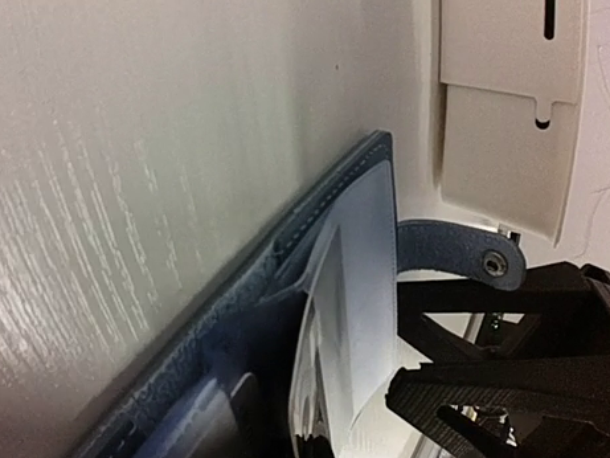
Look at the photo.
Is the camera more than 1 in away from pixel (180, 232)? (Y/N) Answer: Y
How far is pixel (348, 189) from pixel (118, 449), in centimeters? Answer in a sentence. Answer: Pixel (348, 189) and pixel (118, 449) are 7.5 cm apart.
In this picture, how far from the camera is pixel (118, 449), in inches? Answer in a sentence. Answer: The range from the camera to pixel (118, 449) is 2.4 in.
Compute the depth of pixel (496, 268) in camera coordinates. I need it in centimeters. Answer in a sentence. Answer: The z-distance from the camera to pixel (496, 268) is 14.3 cm.
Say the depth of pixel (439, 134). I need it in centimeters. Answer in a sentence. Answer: Pixel (439, 134) appears at a camera distance of 19.8 cm.
